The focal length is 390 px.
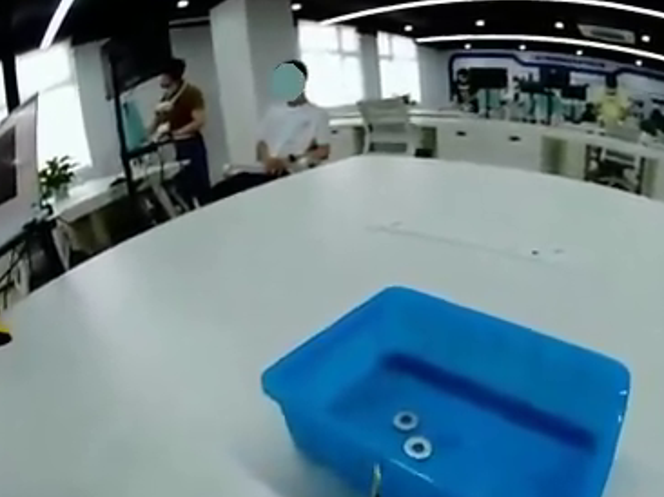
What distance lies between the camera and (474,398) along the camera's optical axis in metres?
0.219

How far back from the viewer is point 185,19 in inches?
142.93

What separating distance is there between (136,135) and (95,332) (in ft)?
4.751

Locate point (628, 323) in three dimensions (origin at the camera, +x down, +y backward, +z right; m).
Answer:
(0.057, -0.278, 0.278)

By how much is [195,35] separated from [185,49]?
218 millimetres

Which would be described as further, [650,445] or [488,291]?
[488,291]

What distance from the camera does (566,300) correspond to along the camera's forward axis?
327mm

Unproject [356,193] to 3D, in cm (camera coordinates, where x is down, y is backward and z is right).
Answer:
(-11.0, -75.1, 4.7)

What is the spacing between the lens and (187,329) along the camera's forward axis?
35.5 cm

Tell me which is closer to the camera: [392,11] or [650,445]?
[650,445]

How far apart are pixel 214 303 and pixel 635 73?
543.4cm

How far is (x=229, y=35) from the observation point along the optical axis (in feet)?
10.749

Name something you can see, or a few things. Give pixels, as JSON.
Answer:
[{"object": "tweezers", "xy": [374, 496]}]

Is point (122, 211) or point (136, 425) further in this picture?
point (122, 211)

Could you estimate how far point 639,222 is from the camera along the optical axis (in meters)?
0.532

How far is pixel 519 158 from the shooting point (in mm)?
2233

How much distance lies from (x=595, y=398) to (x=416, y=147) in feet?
9.102

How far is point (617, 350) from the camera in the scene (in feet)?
0.809
